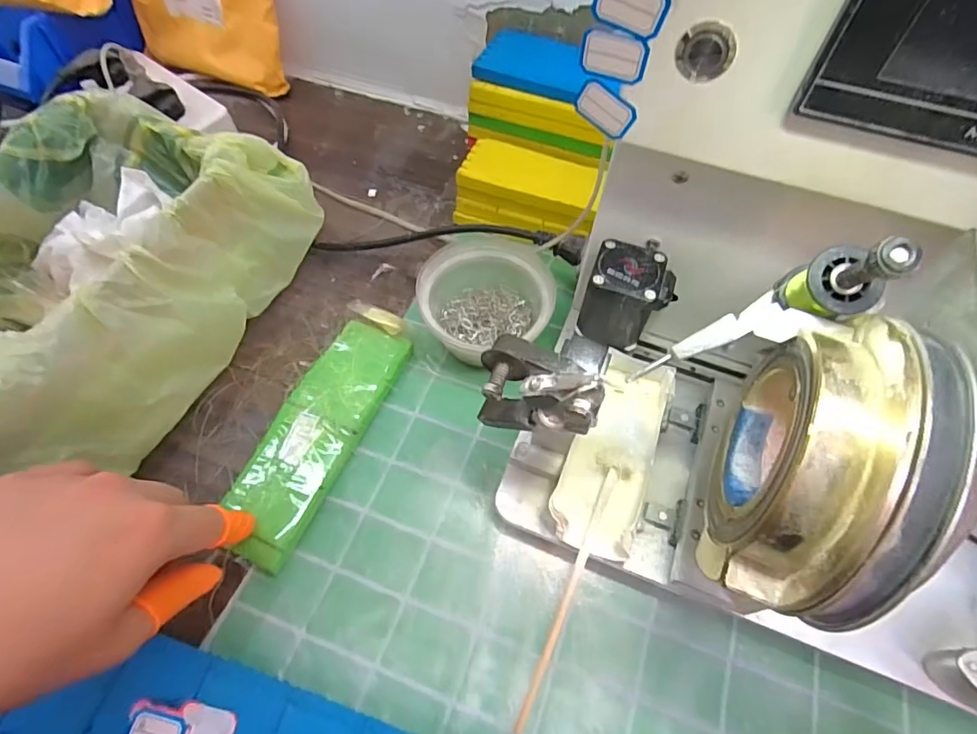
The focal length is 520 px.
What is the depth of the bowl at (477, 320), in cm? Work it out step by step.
Endpoints: (415, 300), (556, 300)
Real size ≈ 10.8 cm
Size in the image = 556 − 415 = 141 px
Depth = focal length × real size ÷ size in the image = 520 × 10.8 ÷ 141 = 39.8 cm
